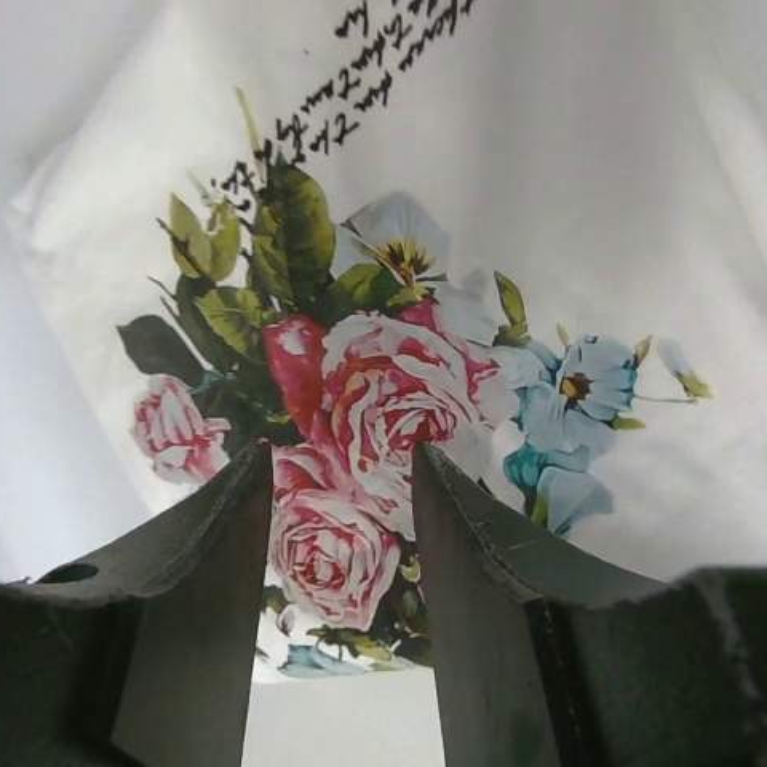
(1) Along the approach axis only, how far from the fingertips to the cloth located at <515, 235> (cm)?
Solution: roughly 5.9 centimeters
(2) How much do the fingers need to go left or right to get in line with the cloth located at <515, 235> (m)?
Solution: right: 0.046 meters
